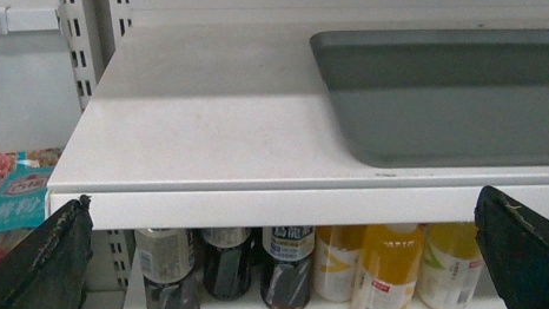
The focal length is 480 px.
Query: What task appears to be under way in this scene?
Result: The gripper appears to be working at a store shelf, perhaps to stock or pick up goods.
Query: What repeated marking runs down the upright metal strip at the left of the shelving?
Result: Slots
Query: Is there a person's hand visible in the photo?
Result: No, there is not.
Query: The shelf lip near column 203, row 204 sits on which side of the fingers, left or right?
Result: Left
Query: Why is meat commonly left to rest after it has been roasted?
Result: Resting allows the juices to redistribute, so that the meat stays moist when it is carved.
